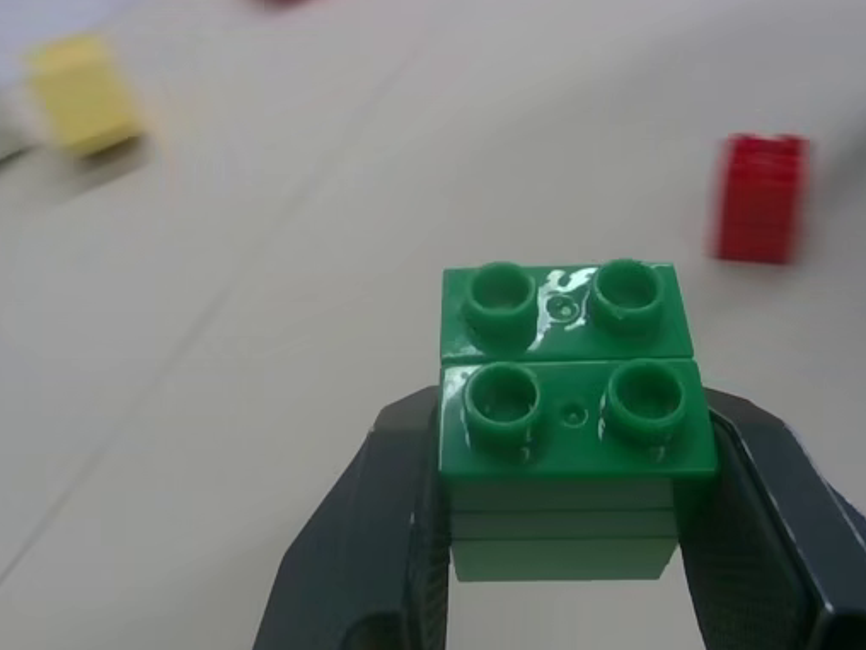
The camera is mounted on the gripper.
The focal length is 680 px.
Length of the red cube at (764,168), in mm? About 47 mm, I think.
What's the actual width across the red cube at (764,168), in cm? Somewhere near 3.0 cm.
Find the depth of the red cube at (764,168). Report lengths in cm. It's about 25.1 cm away.
